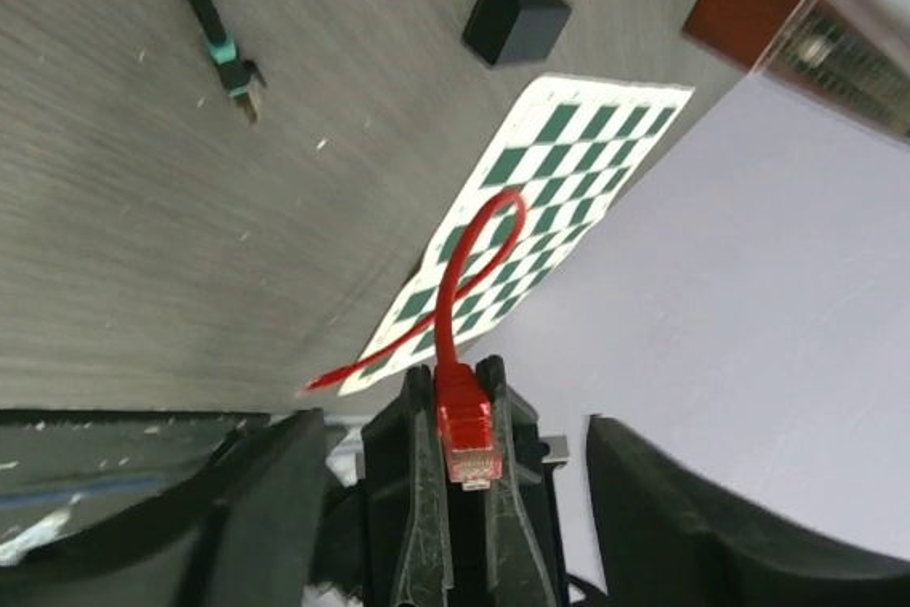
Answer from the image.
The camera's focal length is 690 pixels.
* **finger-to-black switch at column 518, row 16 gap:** 256 mm.
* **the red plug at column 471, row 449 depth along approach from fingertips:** 7 mm.
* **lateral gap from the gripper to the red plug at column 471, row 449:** 5 mm right.
